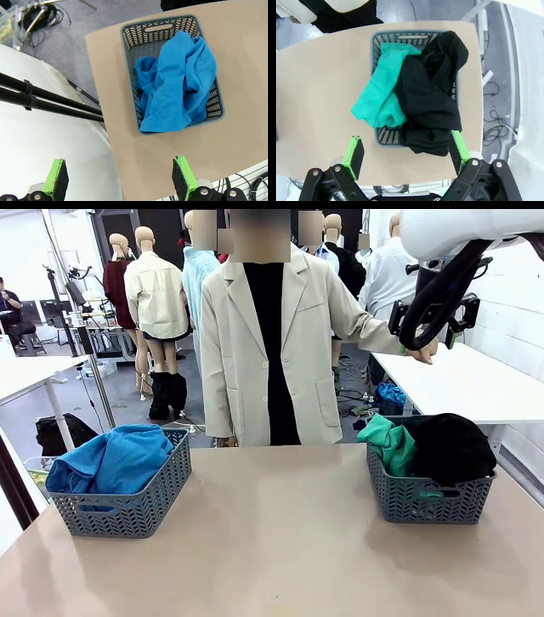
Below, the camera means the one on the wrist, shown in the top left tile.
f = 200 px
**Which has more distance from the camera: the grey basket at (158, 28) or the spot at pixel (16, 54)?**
The spot at pixel (16, 54)

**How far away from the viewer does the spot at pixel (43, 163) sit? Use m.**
About 0.619 meters

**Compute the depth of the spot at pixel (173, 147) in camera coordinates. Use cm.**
About 57.3 centimeters

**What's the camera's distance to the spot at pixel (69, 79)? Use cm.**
About 159.2 centimeters

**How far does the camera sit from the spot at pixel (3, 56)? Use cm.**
About 101.3 centimeters

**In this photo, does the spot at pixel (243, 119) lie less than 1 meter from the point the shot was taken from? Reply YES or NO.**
YES

